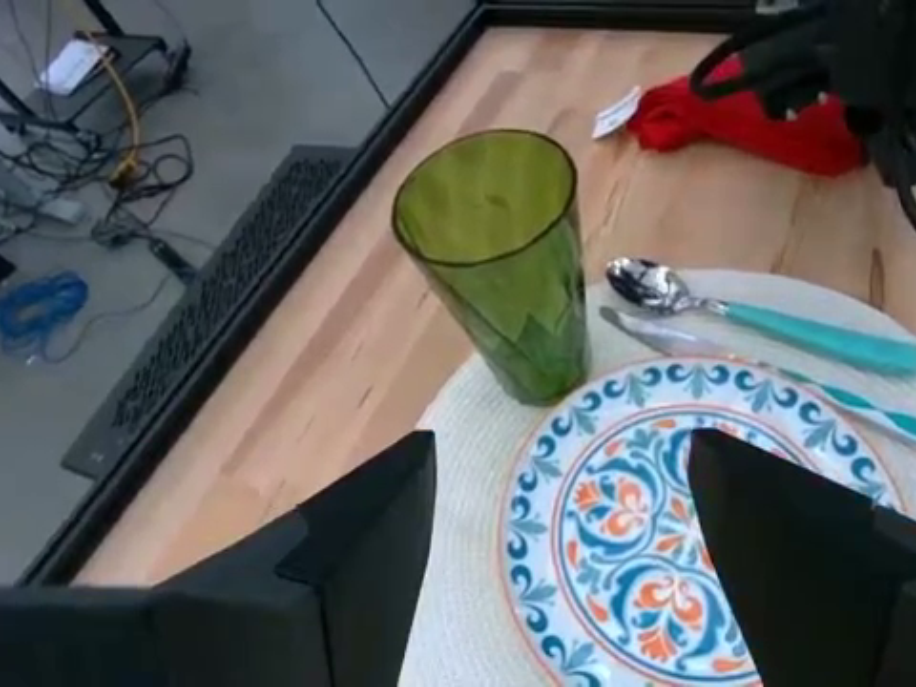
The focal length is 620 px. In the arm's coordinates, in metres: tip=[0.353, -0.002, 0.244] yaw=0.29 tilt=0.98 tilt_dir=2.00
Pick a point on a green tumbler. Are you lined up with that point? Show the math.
Green tumbler: pixel (485, 203)
Spot straight below the gripper: (631, 667)
Offset right in the picture ≈ -0.050 m
Offset up in the picture ≈ 0.215 m
Picture right, in the arm's axes = (cos(yaw), sin(yaw)) = (cos(0.29), sin(0.29)) = (0.958, 0.286)
Picture up, in the arm's axes = (-sin(yaw), cos(yaw)) = (-0.286, 0.958)
Move = offset right * picture right + offset up * picture up = -0.050 * (0.958, 0.286) + 0.215 * (-0.286, 0.958) = (-0.109, 0.192) m
Target = tip + move = (0.353, -0.002) + (-0.109, 0.192) = (0.244, 0.190) m
Length of the move = sqrt((-0.109)^2 + 0.192^2) = 0.221 m
Lined up (within 0.02 m)? 0.221 >= 0.02, so no
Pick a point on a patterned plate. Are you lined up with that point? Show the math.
Patterned plate: pixel (615, 598)
Spot straight below the gripper: (631, 667)
Offset right in the picture ≈ -0.005 m
Offset up in the picture ≈ 0.034 m
Picture right, in the arm's axes = (cos(yaw), sin(yaw)) = (cos(0.29), sin(0.29)) = (0.958, 0.286)
Picture up, in the arm's axes = (-sin(yaw), cos(yaw)) = (-0.286, 0.958)
Move = offset right * picture right + offset up * picture up = -0.005 * (0.958, 0.286) + 0.034 * (-0.286, 0.958) = (-0.015, 0.031) m
Target = tip + move = (0.353, -0.002) + (-0.015, 0.031) = (0.338, 0.029) m
Length of the move = sqrt((-0.015)^2 + 0.031^2) = 0.034 m
Lined up (within 0.02 m)? 0.034 >= 0.02, so no
